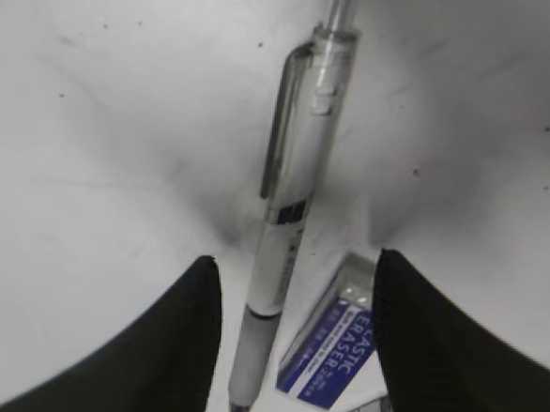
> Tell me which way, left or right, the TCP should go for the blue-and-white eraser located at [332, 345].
Right.
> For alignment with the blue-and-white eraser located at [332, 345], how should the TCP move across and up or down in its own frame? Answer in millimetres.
11 millimetres to the right and 27 millimetres down.
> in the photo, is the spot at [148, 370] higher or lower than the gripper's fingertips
Lower.
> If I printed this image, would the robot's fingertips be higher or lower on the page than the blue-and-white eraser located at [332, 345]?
Higher.
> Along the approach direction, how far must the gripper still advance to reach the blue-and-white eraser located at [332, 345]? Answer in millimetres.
9 millimetres.
